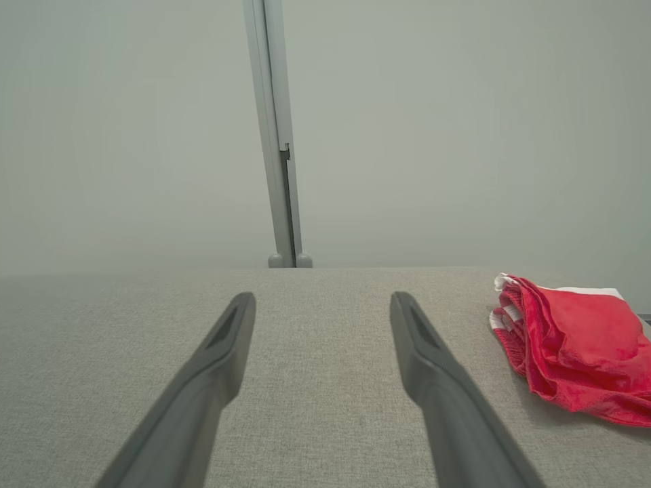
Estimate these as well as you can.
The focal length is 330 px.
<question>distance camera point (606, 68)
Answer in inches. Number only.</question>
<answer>25.0</answer>
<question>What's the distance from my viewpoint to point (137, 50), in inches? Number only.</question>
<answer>26.9</answer>
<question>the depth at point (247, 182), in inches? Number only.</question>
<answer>31.0</answer>
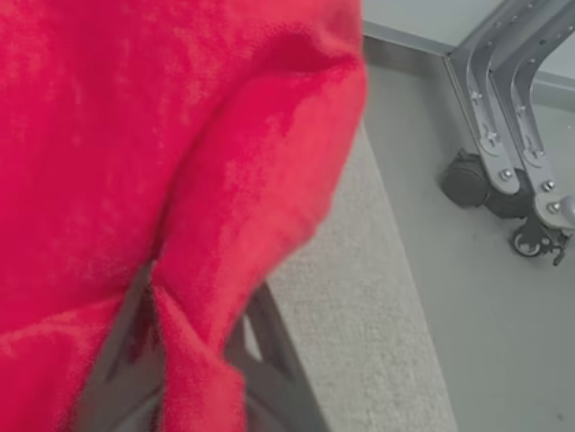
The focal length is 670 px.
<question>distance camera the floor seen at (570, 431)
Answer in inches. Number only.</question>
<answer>29.0</answer>
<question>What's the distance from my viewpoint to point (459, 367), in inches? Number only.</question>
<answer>27.5</answer>
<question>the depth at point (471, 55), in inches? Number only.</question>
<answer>34.9</answer>
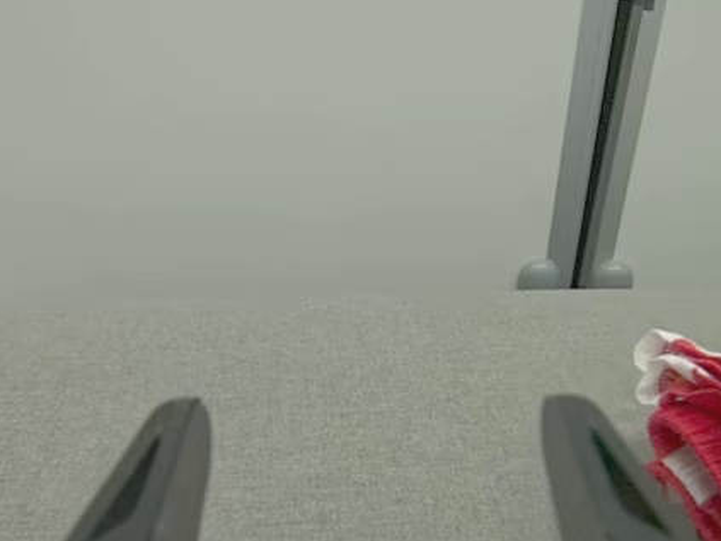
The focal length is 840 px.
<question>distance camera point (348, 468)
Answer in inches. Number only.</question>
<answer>12.4</answer>
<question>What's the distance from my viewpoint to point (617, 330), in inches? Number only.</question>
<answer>16.9</answer>
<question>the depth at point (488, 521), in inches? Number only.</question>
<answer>11.2</answer>
